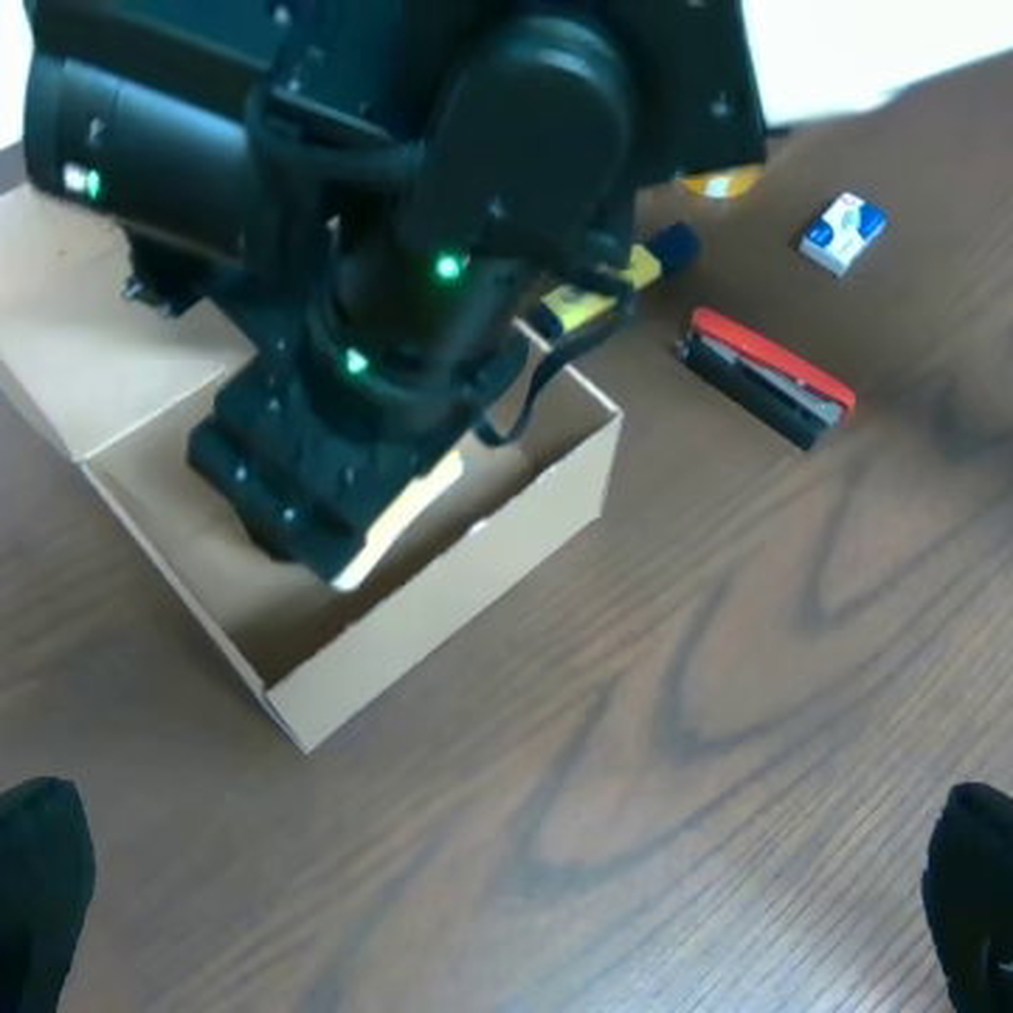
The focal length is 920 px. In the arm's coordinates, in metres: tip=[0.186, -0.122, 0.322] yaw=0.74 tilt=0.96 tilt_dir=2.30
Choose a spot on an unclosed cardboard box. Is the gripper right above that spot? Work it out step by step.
Unclosed cardboard box: pixel (111, 375)
Going straight down, the gripper lands at: (484, 964)
Gap right in the picture ≈ -0.173 m
Gap up in the picture ≈ 0.233 m
Picture right, in the arm's axes = (cos(yaw), sin(yaw)) = (cos(0.74), sin(0.74)) = (0.738, 0.674)
Picture up, in the arm's axes = (-sin(yaw), cos(yaw)) = (-0.674, 0.738)
Move = gap right × picture right + gap up × picture up = -0.173 × (0.738, 0.674) + 0.233 × (-0.674, 0.738) = (-0.285, 0.055) m
Goal = tip + move = (0.186, -0.122) + (-0.285, 0.055) = (-0.099, -0.067) m
Distance to move = √((-0.285)² + 0.055²) = 0.290 m
Lined up (within 0.02 m)? 0.290 ≥ 0.02, so no
